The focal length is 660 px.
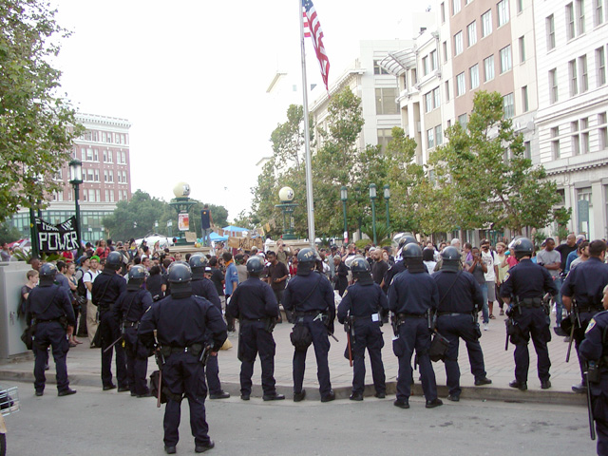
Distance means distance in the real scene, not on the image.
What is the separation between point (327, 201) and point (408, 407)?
105 feet

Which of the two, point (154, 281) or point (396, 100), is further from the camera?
point (396, 100)

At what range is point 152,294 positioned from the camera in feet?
39.3

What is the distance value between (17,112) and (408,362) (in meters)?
11.3

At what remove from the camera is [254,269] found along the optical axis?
29.8ft

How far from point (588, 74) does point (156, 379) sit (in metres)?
31.5

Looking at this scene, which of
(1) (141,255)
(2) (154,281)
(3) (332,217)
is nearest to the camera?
(2) (154,281)

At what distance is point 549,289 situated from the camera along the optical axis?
27.1 ft

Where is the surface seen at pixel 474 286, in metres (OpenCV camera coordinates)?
(2.16, 0.74, 8.37)

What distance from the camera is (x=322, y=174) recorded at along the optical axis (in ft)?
129

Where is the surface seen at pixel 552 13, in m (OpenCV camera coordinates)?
(13.30, -11.47, 35.38)

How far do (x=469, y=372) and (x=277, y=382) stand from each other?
279cm

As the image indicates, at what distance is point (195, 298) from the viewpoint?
273 inches

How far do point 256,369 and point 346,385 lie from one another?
7.88 feet

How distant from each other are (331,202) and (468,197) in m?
9.66

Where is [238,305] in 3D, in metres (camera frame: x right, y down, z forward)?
(-0.89, 1.05, 9.00)

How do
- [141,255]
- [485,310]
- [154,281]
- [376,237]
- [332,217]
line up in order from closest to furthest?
[154,281], [485,310], [141,255], [376,237], [332,217]

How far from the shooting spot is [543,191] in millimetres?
31625

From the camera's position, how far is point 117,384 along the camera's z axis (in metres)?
10.5

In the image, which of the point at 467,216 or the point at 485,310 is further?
the point at 467,216

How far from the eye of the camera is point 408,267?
8.36m

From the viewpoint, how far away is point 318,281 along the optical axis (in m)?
8.84

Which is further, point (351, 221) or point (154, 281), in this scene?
point (351, 221)
